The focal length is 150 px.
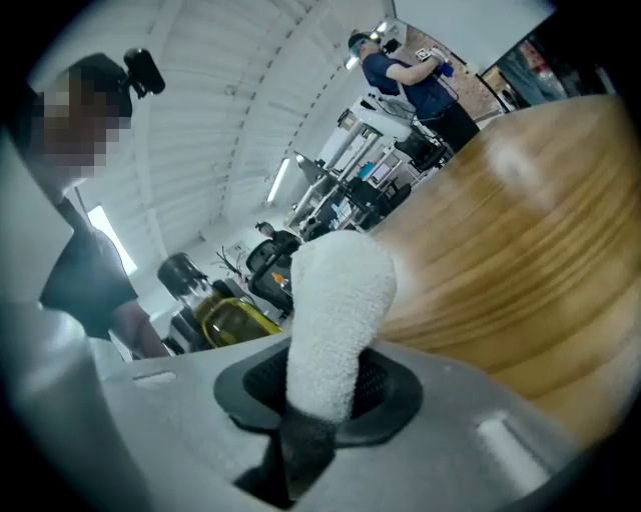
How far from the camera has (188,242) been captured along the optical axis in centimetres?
247.9

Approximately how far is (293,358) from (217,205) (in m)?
3.522

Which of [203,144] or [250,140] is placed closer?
[203,144]

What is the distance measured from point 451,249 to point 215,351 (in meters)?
0.238

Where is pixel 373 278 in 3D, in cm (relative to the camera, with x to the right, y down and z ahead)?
(2.3, 1.0, 6.7)

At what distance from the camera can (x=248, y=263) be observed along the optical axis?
1.065 meters

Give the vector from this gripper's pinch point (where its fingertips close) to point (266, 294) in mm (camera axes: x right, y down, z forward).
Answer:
(-397, 221, 939)

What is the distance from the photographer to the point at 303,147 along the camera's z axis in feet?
10.682

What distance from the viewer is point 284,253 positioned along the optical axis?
1103mm

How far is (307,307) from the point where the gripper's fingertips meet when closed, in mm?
47

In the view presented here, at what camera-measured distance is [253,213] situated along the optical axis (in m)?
3.685

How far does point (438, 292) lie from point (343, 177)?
341.1 cm

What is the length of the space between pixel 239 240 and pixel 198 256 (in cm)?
90.3

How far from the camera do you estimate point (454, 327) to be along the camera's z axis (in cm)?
9.2

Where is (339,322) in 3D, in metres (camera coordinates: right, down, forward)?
(0.007, 0.030, 0.066)

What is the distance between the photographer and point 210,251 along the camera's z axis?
8.631 feet

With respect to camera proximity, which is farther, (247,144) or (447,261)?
(247,144)

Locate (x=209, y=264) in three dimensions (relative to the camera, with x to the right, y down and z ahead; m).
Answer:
(-2.131, 0.144, 2.477)

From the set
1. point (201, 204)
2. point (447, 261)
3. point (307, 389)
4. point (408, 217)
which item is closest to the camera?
point (307, 389)

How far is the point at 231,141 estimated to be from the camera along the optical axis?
1794 millimetres

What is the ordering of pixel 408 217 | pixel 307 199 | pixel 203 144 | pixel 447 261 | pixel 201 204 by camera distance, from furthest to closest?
pixel 307 199 → pixel 201 204 → pixel 203 144 → pixel 408 217 → pixel 447 261

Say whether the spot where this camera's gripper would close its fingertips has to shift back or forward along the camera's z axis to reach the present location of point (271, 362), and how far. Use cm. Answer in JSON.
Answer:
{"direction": "back", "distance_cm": 3.9}

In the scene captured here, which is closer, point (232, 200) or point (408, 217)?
point (408, 217)

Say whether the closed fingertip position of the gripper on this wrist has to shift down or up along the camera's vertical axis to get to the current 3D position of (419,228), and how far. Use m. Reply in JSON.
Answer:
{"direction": "up", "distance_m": 0.105}

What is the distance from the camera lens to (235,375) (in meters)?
0.062

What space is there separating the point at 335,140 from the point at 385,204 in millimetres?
2724

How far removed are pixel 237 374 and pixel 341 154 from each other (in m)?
3.786
